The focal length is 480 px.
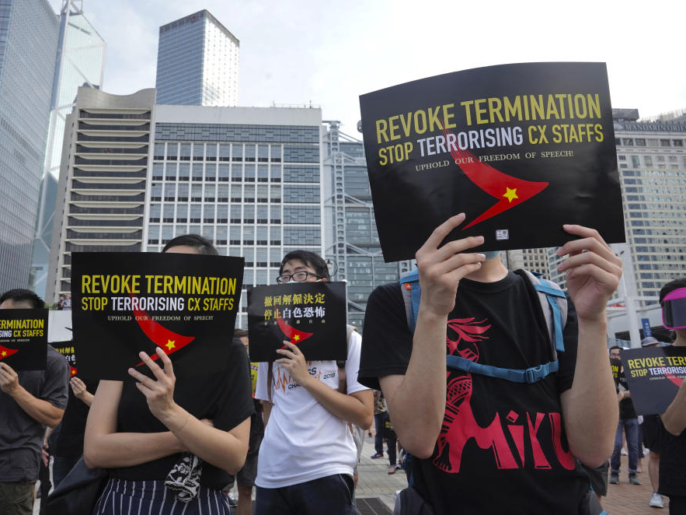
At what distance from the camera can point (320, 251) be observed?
239 feet

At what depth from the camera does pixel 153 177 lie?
7599 cm

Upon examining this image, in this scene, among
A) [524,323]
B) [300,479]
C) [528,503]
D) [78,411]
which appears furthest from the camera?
[78,411]

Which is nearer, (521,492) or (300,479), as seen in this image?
(521,492)

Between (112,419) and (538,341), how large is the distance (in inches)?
63.5

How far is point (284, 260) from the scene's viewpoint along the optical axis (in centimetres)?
349

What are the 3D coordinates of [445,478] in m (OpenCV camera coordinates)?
(0.30, 0.64, 1.41)

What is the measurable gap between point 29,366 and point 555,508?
352cm

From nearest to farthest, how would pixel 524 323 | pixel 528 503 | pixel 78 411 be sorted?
1. pixel 528 503
2. pixel 524 323
3. pixel 78 411

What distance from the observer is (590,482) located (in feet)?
4.89

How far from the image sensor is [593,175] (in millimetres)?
1335

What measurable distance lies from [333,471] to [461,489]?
1.45m

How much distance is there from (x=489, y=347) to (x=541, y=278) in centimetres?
36

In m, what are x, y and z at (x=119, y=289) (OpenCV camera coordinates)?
(-0.75, 0.11, 1.63)

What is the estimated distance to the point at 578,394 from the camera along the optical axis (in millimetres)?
1421

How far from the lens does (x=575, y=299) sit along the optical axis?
140cm

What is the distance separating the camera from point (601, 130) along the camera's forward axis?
1.35 m

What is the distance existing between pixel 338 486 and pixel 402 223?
6.06 ft

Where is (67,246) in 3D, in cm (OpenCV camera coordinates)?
(-4121, -157, 7207)

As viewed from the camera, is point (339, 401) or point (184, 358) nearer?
point (184, 358)

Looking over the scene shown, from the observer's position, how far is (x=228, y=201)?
76529mm

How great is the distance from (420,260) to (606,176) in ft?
1.89

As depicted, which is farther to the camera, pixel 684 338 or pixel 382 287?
pixel 684 338
